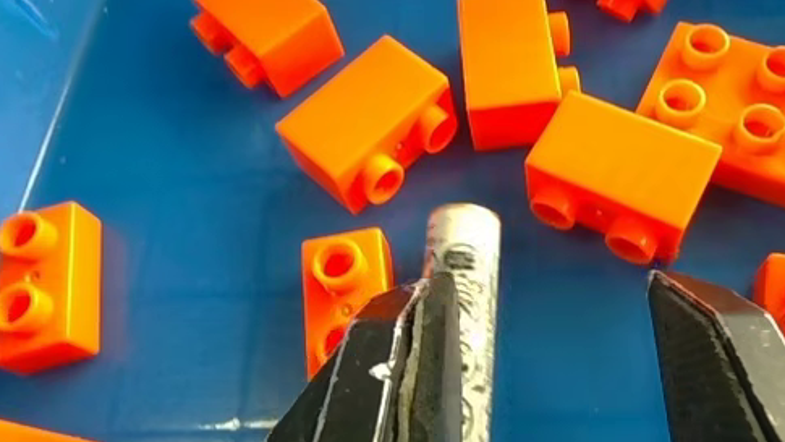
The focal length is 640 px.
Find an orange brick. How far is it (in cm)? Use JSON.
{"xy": [609, 170], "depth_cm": 11.5}
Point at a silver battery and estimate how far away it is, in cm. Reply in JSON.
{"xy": [462, 246], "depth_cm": 10.7}
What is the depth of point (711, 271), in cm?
12.0
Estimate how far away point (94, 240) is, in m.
0.133
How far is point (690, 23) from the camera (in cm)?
15.0
